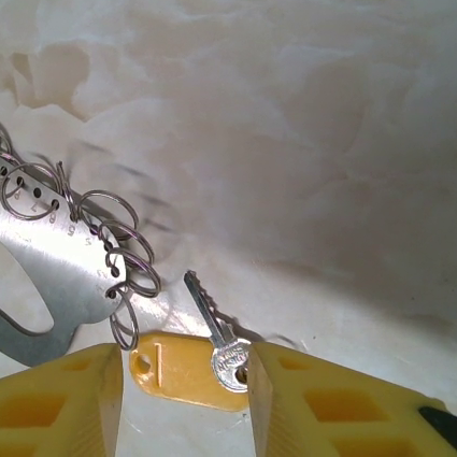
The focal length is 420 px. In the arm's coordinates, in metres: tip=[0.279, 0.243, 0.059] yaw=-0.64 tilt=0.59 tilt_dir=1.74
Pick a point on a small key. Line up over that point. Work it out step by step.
Small key: at (231, 350)
Where the gripper would land: (251, 304)
Offset right in the image: about -0.006 m
Offset up in the image: about -0.015 m
Image right, in the arm's axes = (cos(yaw), sin(yaw)) = (cos(-0.64), sin(-0.64)) = (0.802, -0.597)
Image up, in the arm's axes = (-sin(yaw), cos(yaw)) = (0.597, 0.802)
Move = offset right * image right + offset up * image up = -0.006 * (0.802, -0.597) + (-0.015) * (0.597, 0.802) = (-0.014, -0.008) m
New position = tip + move = (0.279, 0.243) + (-0.014, -0.008) = (0.265, 0.235) m
Length of the move = sqrt((-0.014)^2 + (-0.008)^2) = 0.016 m
Lined up before the move (within 0.02 m)? 0.016 < 0.02, so yes
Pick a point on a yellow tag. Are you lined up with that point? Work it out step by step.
Yellow tag: at (169, 362)
Where the gripper would land: (251, 304)
Offset right in the image: about -0.030 m
Offset up in the image: about -0.023 m
Image right, in the arm's axes = (cos(yaw), sin(yaw)) = (cos(-0.64), sin(-0.64)) = (0.802, -0.597)
Image up, in the arm's axes = (-sin(yaw), cos(yaw)) = (0.597, 0.802)
Move = offset right * image right + offset up * image up = -0.030 * (0.802, -0.597) + (-0.023) * (0.597, 0.802) = (-0.038, -0.001) m
New position = tip + move = (0.279, 0.243) + (-0.038, -0.001) = (0.241, 0.242) m
Length of the move = sqrt((-0.038)^2 + (-0.001)^2) = 0.038 m
Lined up (within 0.02 m)? 0.038 >= 0.02, so no
